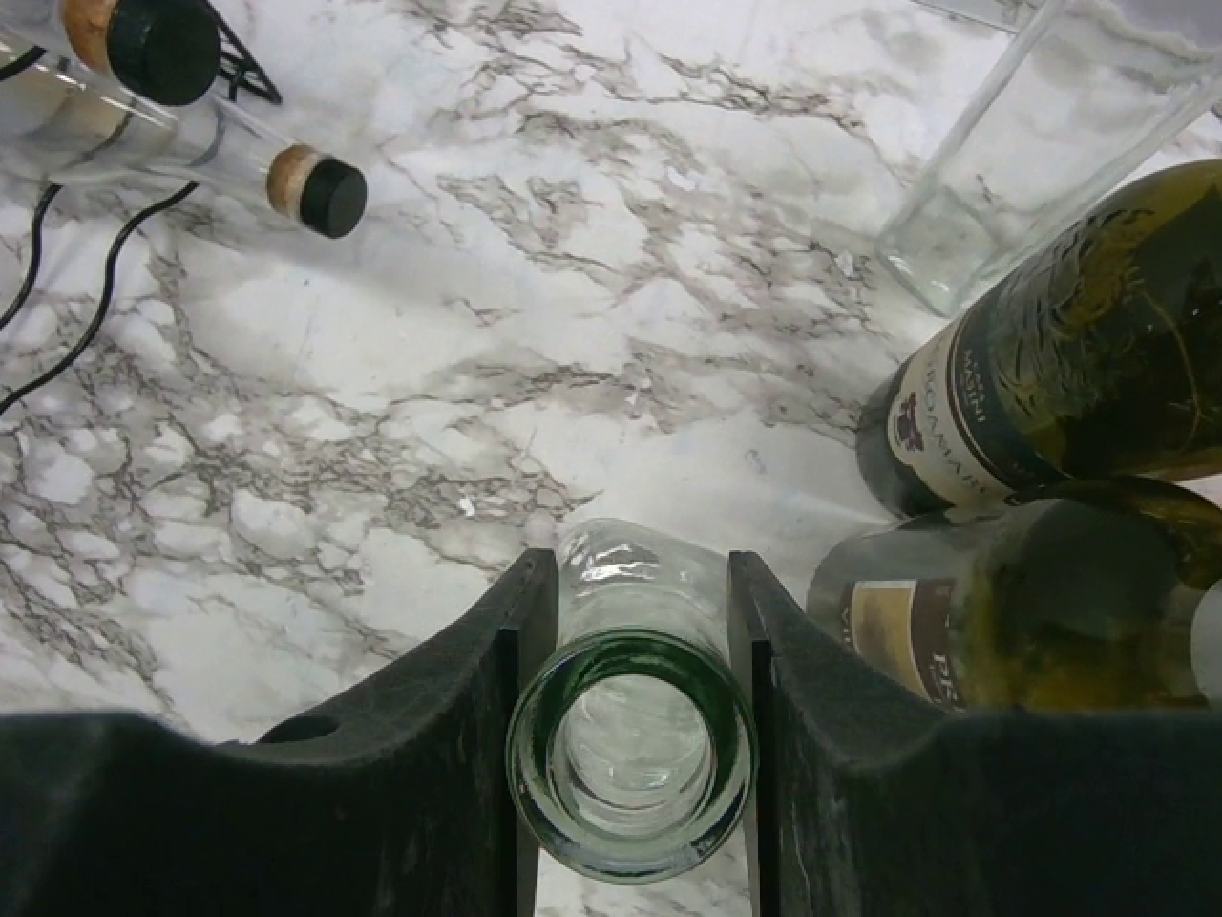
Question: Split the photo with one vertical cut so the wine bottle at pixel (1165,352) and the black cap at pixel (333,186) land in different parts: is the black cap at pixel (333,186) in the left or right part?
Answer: Left.

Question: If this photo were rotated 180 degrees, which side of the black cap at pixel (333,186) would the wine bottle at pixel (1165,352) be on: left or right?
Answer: Left.

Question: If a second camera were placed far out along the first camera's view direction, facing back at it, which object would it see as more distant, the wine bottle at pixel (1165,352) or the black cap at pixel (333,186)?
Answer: The wine bottle.

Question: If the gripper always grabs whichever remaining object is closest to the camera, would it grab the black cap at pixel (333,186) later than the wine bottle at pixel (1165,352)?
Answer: Yes.

